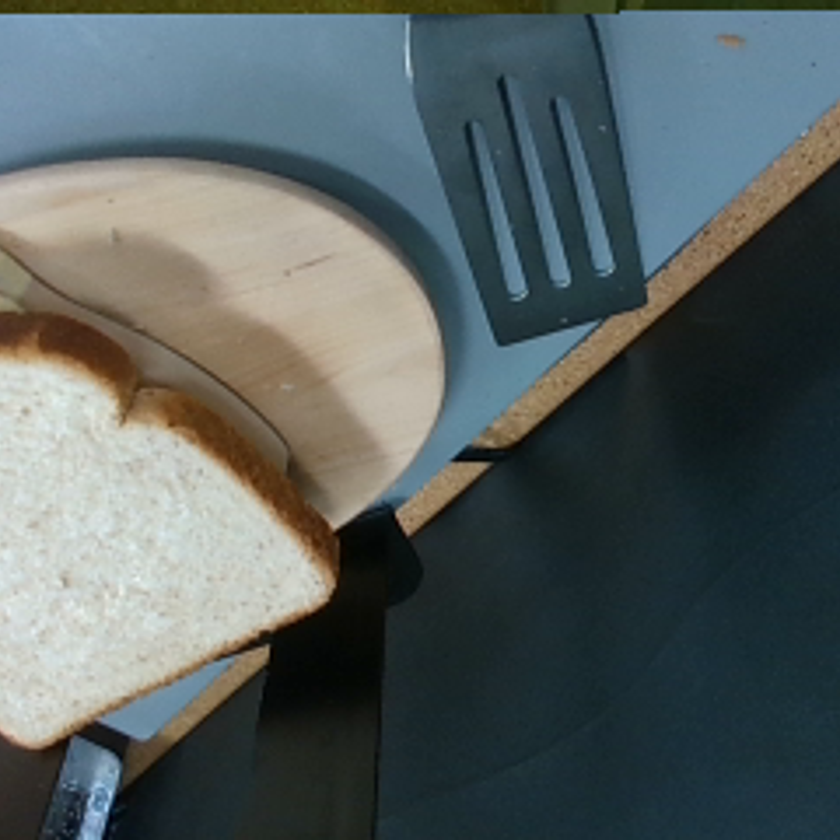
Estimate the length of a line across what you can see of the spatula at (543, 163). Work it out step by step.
Real size ~ 4.2 cm
Edge pixels: (447, 183), (618, 149)
Size in pixels = sqrt((618 - 447)**2 + (183 - 149)**2) = 174 px
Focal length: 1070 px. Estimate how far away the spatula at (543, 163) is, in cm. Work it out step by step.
Distance = focal length * real size / size in pixels = 1070 * 4.2 / 174 = 25.8 cm
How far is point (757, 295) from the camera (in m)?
0.507
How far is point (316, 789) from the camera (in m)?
0.238
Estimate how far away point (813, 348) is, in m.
0.459
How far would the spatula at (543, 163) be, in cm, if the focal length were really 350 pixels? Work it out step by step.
Distance = focal length * real size / size in pixels = 350 * 4.2 / 174 = 8.4 cm
